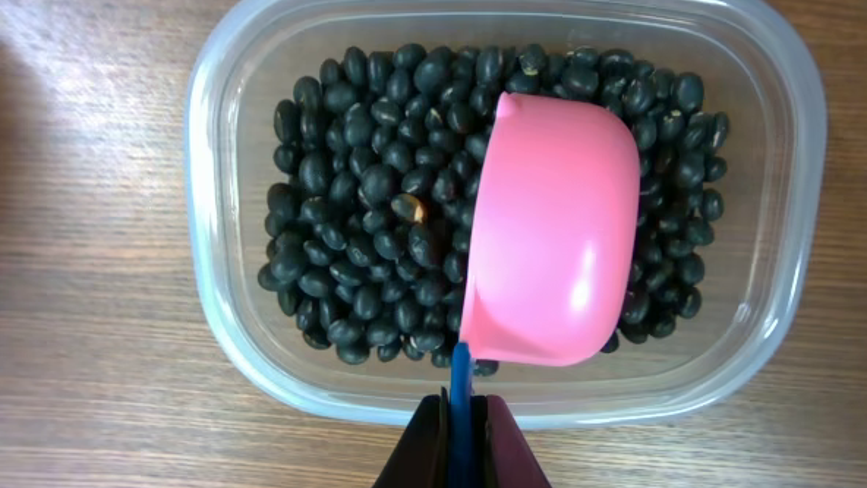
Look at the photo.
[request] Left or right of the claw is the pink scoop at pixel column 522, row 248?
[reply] Right.
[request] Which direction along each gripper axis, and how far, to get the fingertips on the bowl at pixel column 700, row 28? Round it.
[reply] 0.06 m to the right; 0.07 m up; 0.06 m forward.
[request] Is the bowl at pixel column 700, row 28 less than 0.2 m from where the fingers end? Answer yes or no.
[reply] Yes.
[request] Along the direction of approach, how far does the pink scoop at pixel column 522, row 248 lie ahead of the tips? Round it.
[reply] 0.03 m.
